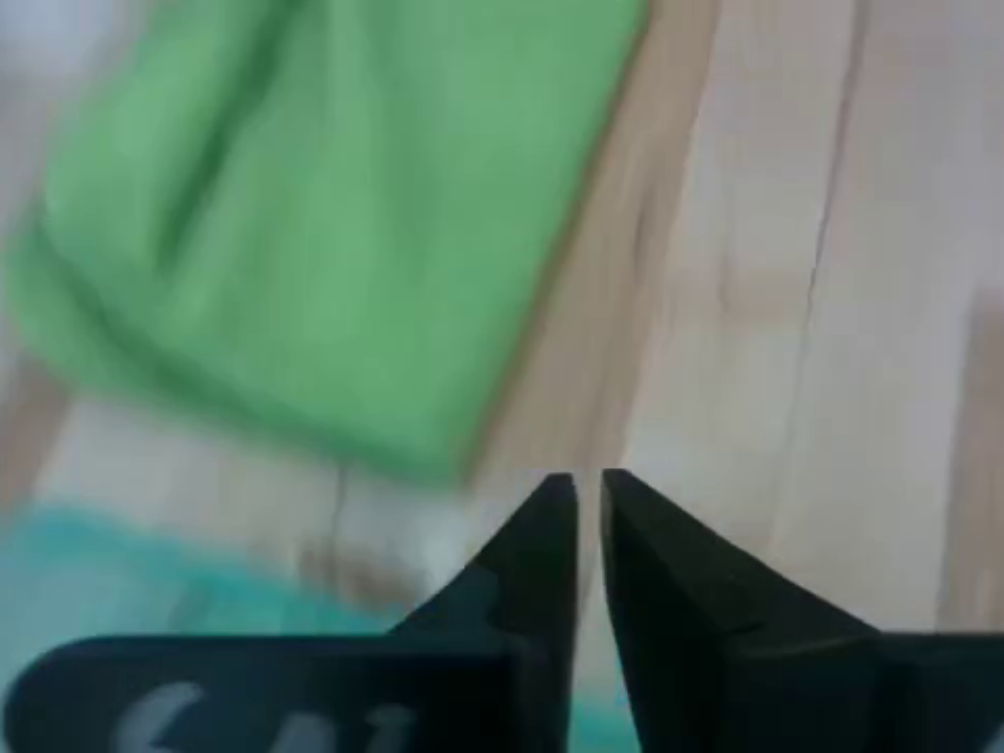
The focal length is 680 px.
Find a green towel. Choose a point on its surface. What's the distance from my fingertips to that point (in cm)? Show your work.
Where the fingertips would meet: at (583, 501), depth ≈ 11.0 cm
Green towel: at (285, 243), depth ≈ 22.7 cm
Ahead = object depth - fingertip depth = 22.7 - 11.0 = 11.7 cm
Right of the fingertips ≈ -8.9 cm
Down from the fingertips ≈ -6.6 cm
Straight-line distance = √(ahead² + right² + down²) = √(11.7² + (-8.9)² + (-6.6)²) = 16.1 cm
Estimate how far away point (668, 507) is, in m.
0.090
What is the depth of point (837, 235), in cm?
20.9
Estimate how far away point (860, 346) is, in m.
0.198
